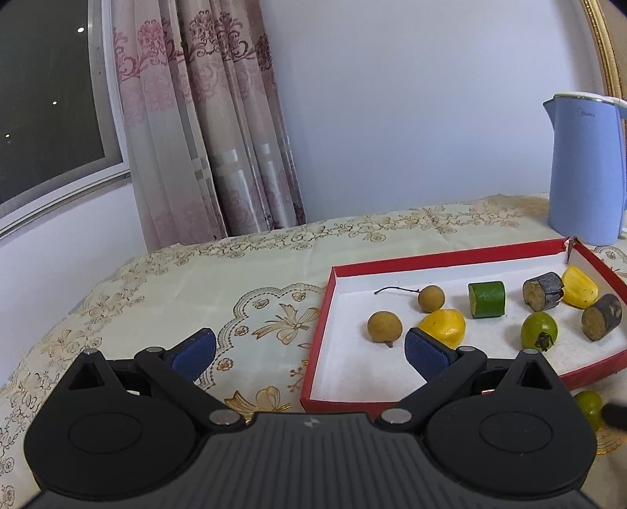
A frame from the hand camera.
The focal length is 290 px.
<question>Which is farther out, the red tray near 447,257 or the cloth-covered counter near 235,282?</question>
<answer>the cloth-covered counter</answer>
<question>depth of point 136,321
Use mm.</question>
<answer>372 mm</answer>
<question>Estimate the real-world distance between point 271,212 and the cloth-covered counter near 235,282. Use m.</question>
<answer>0.701 m</answer>
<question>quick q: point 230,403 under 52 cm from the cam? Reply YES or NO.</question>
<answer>YES</answer>
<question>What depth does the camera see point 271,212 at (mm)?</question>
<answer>1090 mm</answer>
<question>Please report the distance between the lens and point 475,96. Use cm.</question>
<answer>80.3 cm</answer>
